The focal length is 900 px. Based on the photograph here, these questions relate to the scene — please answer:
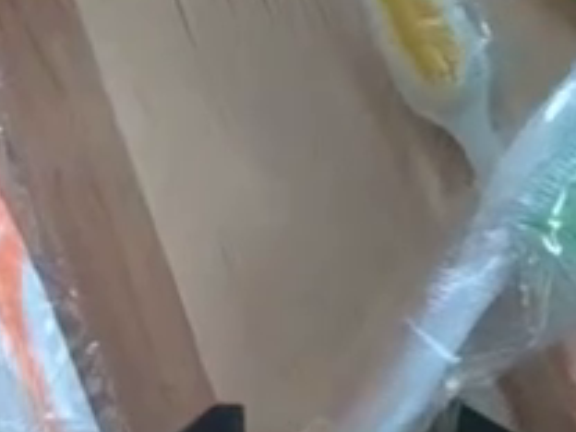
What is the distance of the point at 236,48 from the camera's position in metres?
0.14

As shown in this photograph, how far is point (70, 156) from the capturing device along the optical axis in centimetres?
13.9

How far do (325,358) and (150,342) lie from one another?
2.5 cm

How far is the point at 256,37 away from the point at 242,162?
0.071 ft

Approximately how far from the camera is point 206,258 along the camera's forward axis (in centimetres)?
13.1

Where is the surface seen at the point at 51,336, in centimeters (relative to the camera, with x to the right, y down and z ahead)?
(-3.4, 1.7, 12.7)

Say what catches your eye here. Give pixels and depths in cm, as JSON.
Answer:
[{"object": "wrapped green toothbrush", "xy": [469, 361], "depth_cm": 10.8}]

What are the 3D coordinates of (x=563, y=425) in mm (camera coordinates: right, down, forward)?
(36, 28, 118)

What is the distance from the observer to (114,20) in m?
0.15

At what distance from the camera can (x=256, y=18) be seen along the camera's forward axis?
0.479 feet

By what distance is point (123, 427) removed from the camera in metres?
0.12

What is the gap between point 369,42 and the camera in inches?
5.61

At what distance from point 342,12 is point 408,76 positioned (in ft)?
0.06

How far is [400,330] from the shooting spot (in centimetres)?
12.5

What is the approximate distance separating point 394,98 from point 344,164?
0.043ft

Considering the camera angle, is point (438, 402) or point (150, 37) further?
point (150, 37)

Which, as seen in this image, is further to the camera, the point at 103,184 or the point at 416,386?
the point at 103,184
